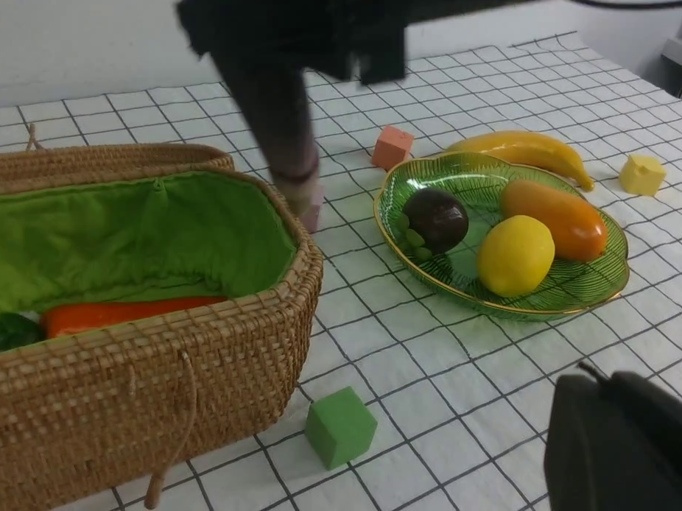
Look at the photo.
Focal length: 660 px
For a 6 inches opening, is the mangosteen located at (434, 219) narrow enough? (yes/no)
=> yes
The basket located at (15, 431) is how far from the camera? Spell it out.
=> fourteen inches
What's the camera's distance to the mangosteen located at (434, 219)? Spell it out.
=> twenty-four inches
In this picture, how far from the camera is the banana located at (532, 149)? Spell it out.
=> thirty inches
